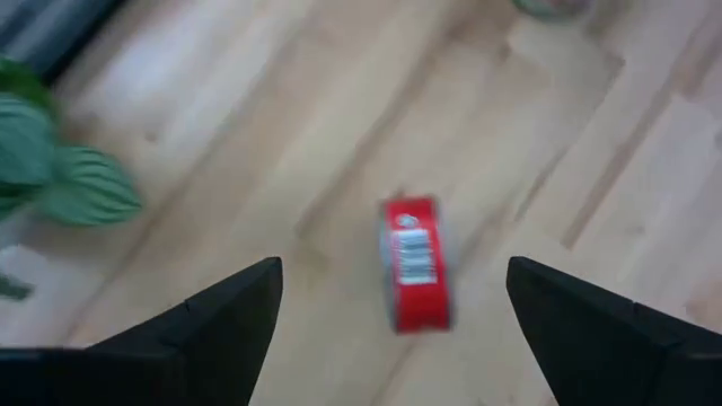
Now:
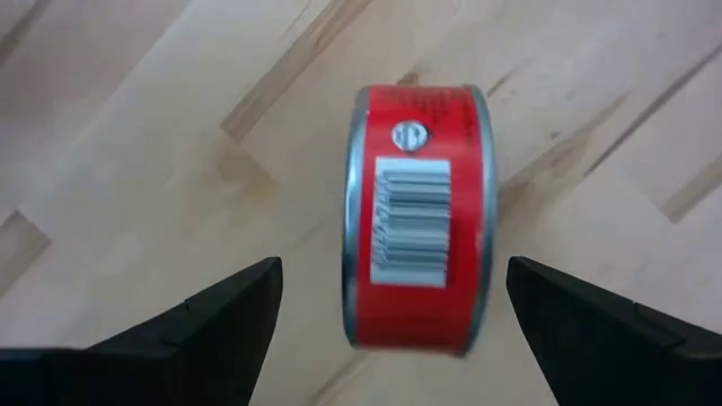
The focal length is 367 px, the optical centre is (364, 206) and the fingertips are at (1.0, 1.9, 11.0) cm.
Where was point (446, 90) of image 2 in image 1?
[419, 199]
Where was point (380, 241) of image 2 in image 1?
[403, 265]
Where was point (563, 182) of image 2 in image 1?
[501, 233]
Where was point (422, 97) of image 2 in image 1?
[409, 204]
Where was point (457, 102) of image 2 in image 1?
[424, 202]
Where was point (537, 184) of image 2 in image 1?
[485, 237]
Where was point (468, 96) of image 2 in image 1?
[429, 199]
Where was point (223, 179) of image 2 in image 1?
[298, 263]
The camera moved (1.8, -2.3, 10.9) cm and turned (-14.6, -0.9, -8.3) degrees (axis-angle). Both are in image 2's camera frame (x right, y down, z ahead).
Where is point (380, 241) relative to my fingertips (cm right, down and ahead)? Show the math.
Match in image 1: (403, 265)
Lens distortion: small
Corrected for the turn = (403, 265) rotated by (14.6, 0.9, 8.3) degrees = (406, 177)
Disparity in y = 177 − 241 = -64 px
Pixels from centre = 177 − 206 = -29 px
Depth = (focal length × move down − pixels from centre × move ahead) / disparity = (367 × (-2.3) − (-29) × 10.9) / (-64) = (-844.1 − (-316.1)) / (-64) = -528 / (-64) = 8.2 cm
Right of the camera = (x − centre x) × depth / focal length = (380 − 364) × 8.2 / 367 = 0.4 cm
Down from the camera = (y − centre y) × depth / focal length = (241 − 206) × 8.2 / 367 = 0.8 cm
From the fingertips = (right, down, depth) − fingertips = (0.4, 0.8, 8.2) − (1.0, 1.9, 11.0) = (-0.6, -1.1, -2.8) cm
Would the fingertips close on that exact spot? no
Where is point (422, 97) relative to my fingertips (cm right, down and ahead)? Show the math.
Match in image 1: (409, 204)
Lens distortion: small, but there's too little parallax to triangulate reliably
Depth ≈ 9.3 cm
Right of the camera = (x − centre x) × depth / focal length = (422 − 364) × 9.3 / 367 = 1.5 cm
Down from the camera = (y − centre y) × depth / focal length = (97 − 206) × 9.3 / 367 = -2.8 cm
From the fingertips = (right, down, depth) − fingertips = (1.5, -2.8, 9.3) − (1.0, 1.9, 11.0) = (0.5, -4.7, -1.7) cm
Would the fingertips close on that exact spot? no
